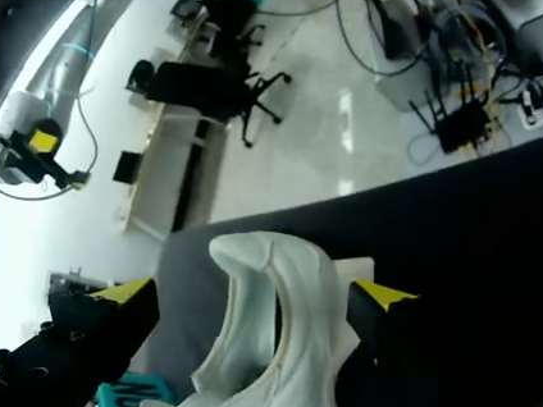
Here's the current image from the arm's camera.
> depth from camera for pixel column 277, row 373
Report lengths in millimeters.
145
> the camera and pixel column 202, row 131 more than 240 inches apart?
no
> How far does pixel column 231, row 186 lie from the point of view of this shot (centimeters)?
232
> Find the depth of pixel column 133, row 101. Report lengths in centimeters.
289
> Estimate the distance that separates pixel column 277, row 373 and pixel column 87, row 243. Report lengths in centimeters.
297
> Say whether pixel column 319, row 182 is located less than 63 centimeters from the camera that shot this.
no
